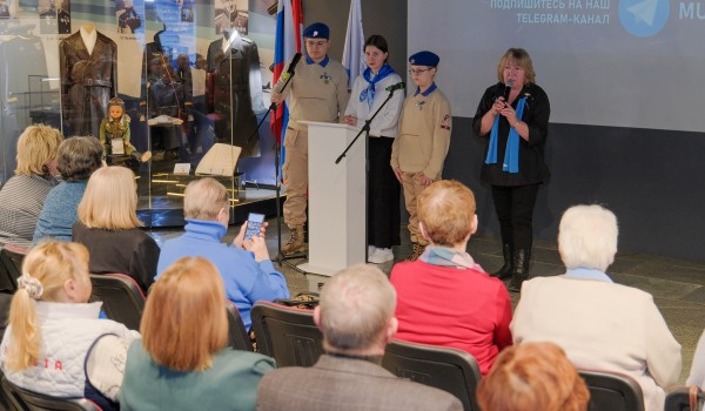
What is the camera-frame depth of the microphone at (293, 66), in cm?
697.7
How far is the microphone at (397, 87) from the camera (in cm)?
691.0
